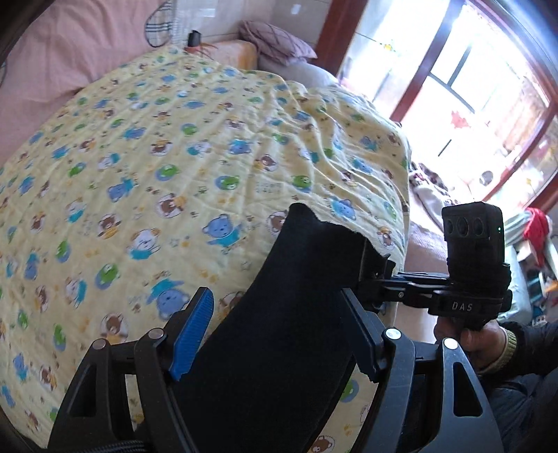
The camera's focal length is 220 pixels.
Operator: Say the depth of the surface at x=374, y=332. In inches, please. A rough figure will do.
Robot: 3 inches
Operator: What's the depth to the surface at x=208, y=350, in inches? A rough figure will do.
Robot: 5 inches
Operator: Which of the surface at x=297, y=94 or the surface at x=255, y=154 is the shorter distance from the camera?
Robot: the surface at x=255, y=154
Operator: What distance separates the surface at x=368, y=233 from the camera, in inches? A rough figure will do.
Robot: 9 inches
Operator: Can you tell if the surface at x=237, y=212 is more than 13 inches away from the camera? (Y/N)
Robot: N
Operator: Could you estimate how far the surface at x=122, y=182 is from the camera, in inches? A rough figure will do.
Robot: 8 inches
